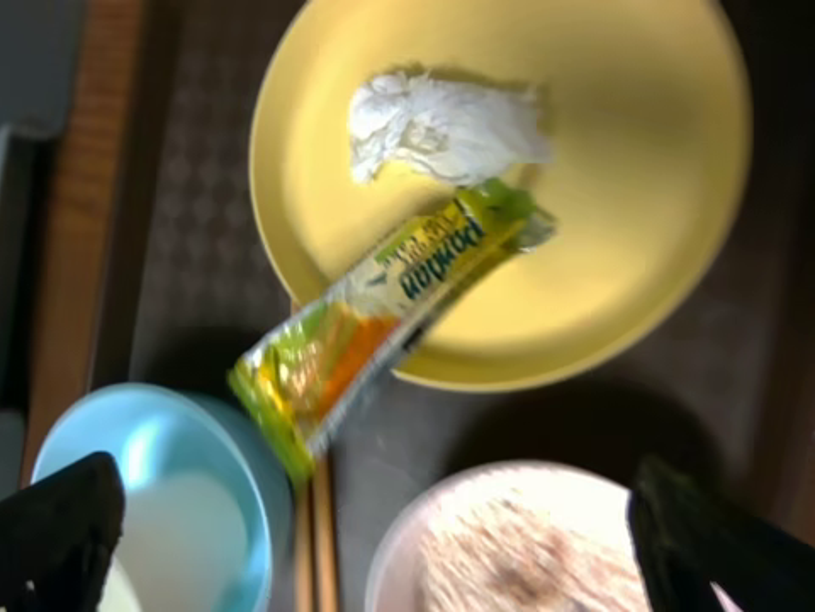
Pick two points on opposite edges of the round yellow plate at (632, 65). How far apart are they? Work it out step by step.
Real size ≈ 18.3 cm
Edges: (253, 195), (739, 195)
Apparent size = 739 - 253 = 486 px
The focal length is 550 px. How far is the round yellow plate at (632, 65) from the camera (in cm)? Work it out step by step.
Depth = focal length * real size / apparent size = 550 * 18.3 / 486 = 20.7 cm
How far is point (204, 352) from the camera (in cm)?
26.6
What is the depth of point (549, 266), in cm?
21.7
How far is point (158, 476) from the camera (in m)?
0.261
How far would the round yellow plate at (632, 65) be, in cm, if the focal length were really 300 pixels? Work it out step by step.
Depth = focal length * real size / apparent size = 300 * 18.3 / 486 = 11.3 cm
